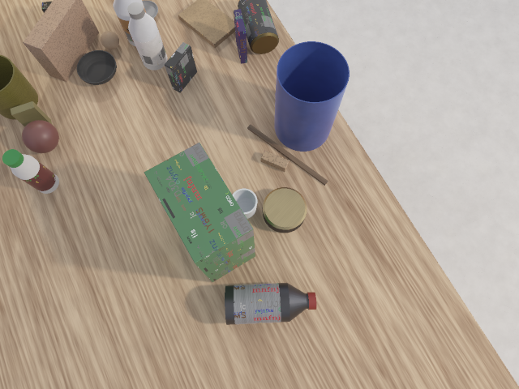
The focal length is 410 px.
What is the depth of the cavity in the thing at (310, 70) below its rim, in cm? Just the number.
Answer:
19.0
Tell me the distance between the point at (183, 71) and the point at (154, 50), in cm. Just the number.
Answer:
7.6
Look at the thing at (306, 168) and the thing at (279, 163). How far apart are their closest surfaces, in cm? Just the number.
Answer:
0.9
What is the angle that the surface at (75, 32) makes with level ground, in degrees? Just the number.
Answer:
90
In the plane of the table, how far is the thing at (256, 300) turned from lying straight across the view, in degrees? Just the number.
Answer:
3
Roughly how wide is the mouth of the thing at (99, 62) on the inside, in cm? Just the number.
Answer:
8.1
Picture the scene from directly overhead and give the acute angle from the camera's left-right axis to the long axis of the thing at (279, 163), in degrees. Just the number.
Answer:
25
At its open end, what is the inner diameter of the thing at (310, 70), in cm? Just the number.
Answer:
11.9
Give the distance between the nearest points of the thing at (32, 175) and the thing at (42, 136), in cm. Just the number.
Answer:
3.3
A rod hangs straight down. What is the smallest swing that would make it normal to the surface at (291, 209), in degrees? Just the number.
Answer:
0
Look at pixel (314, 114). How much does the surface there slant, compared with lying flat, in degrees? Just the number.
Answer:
90
